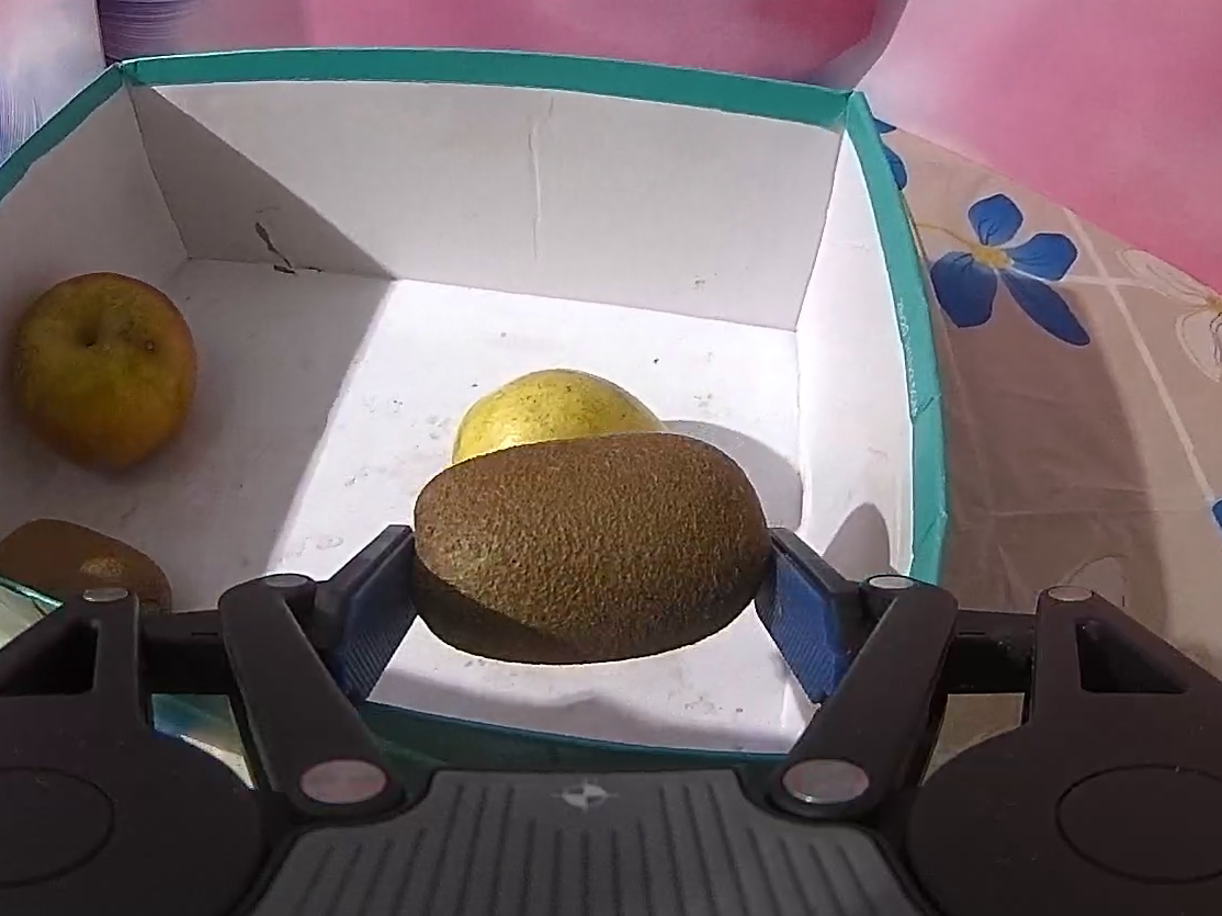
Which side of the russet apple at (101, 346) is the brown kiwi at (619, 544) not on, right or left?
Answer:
left
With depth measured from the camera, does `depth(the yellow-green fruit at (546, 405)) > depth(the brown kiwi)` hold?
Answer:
yes
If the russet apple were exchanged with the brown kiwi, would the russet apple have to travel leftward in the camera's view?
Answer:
no
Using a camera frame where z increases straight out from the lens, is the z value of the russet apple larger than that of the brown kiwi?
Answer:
yes
